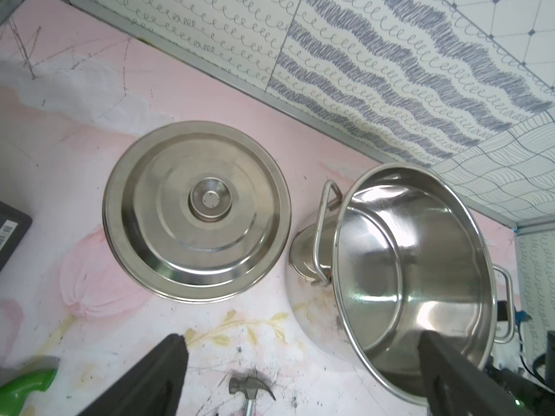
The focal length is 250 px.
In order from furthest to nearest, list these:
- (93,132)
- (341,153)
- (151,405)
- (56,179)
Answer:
(341,153) > (93,132) > (56,179) > (151,405)

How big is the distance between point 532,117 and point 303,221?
423 millimetres

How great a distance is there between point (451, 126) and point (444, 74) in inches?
4.64

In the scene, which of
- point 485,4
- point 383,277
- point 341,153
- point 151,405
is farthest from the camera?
point 341,153

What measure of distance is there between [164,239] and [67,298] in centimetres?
11.7

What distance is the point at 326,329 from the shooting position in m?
0.384

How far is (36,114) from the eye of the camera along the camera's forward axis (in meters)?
0.362

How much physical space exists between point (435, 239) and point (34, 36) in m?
0.666

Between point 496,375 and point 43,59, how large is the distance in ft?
2.497

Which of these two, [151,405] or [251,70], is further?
[251,70]

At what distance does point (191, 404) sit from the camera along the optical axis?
0.329m

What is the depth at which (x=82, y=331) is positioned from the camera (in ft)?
1.043

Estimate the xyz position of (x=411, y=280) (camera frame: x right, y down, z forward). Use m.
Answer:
(0.254, 0.128, 0.447)

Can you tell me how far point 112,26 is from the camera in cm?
44.0

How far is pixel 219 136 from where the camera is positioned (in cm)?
43.0

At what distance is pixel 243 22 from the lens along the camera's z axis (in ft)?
1.291

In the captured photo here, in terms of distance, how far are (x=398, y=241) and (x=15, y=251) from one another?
0.555 m

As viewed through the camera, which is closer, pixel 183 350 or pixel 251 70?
pixel 183 350

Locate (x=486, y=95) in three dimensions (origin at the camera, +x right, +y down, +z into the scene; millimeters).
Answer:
(340, -172, 368)

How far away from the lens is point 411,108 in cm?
43.3

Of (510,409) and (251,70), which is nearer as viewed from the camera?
(510,409)

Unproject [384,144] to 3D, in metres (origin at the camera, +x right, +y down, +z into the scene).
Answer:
(0.242, -0.134, 0.533)

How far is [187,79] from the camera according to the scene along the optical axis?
0.442m
